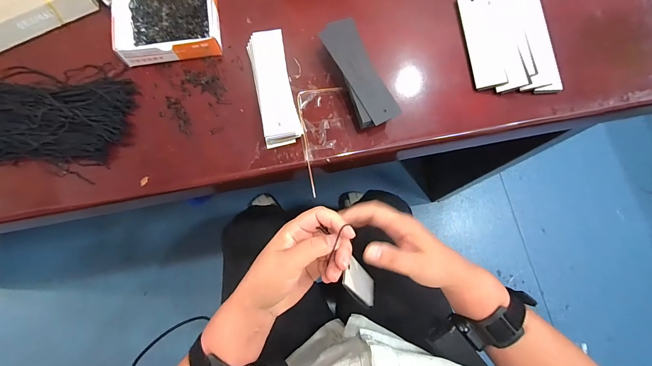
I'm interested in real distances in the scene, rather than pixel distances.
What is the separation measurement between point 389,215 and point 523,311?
6.62 inches

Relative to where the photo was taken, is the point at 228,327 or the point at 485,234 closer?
the point at 228,327

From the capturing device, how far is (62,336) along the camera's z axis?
96.2 cm

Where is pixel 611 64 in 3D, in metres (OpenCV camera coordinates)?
(0.338, -0.141, 0.377)

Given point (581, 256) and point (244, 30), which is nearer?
point (244, 30)

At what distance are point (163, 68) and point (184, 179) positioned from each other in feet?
0.46

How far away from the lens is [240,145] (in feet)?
1.16

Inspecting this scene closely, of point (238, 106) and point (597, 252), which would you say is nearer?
point (238, 106)

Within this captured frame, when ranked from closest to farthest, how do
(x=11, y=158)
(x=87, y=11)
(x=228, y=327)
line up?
(x=228, y=327)
(x=11, y=158)
(x=87, y=11)

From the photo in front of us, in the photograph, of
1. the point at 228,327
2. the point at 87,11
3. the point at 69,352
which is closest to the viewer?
the point at 228,327

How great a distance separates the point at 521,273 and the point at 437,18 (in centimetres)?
92.8

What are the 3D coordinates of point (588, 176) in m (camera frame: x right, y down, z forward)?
(0.908, -0.021, 1.101)

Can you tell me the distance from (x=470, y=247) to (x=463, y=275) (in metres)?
0.79

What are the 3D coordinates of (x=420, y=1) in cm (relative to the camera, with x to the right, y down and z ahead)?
(11.9, -22.9, 40.0)

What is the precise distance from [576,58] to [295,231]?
376 mm

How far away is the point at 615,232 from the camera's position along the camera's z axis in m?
1.04

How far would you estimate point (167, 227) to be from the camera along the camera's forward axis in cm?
103.0

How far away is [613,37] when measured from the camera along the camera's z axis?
38.1 cm

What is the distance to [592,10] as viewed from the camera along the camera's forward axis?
0.39 metres

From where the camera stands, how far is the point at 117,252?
101.8 centimetres

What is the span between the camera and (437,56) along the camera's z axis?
38.8 centimetres

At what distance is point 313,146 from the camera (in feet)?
1.15

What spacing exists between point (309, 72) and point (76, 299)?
3.564 ft
